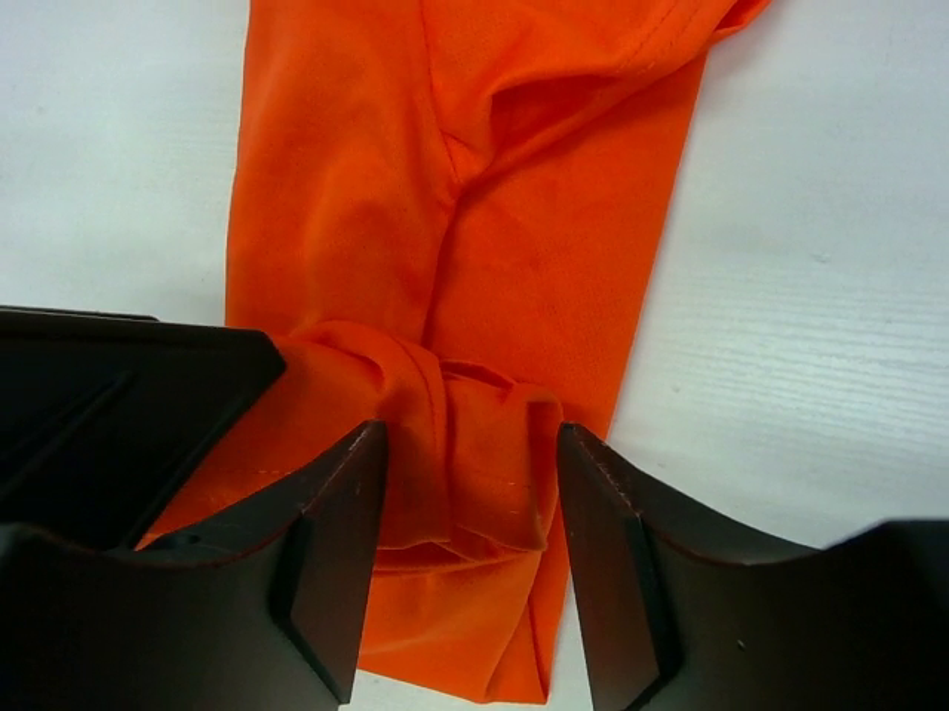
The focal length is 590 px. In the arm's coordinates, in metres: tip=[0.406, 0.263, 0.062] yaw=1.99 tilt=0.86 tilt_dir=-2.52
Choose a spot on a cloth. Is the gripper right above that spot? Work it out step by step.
Cloth: pixel (452, 184)
Spot straight below the gripper: (469, 434)
Offset right in the image ≈ -0.016 m
Offset up in the image ≈ 0.075 m
Image right, in the arm's axes = (cos(yaw), sin(yaw)) = (cos(1.99), sin(1.99)) = (-0.407, 0.913)
Image up, in the arm's axes = (-sin(yaw), cos(yaw)) = (-0.913, -0.407)
Move = offset right × image right + offset up × image up = -0.016 × (-0.407, 0.913) + 0.075 × (-0.913, -0.407) = (-0.062, -0.045) m
Target = tip + move = (0.406, 0.263) + (-0.062, -0.045) = (0.344, 0.218) m
Distance to move = √((-0.062)² + (-0.045)²) = 0.077 m
Lined up (within 0.02 m)? 0.077 ≥ 0.02, so no
